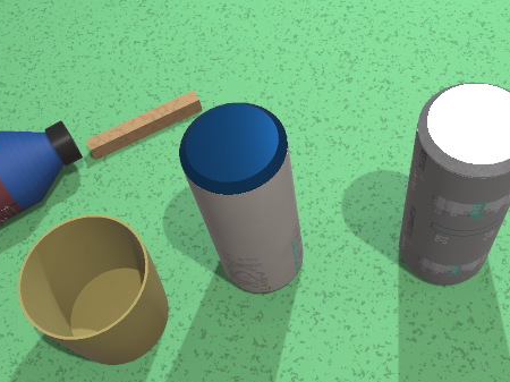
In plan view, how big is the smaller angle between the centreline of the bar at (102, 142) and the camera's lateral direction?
about 26 degrees
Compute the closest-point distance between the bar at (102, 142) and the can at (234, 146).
about 105 mm
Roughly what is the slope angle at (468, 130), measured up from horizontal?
about 0 degrees
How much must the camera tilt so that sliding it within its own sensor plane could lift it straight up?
about 59 degrees
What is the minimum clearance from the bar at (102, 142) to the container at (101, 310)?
about 91 mm
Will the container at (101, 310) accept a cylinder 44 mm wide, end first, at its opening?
yes
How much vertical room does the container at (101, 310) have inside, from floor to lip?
about 65 mm
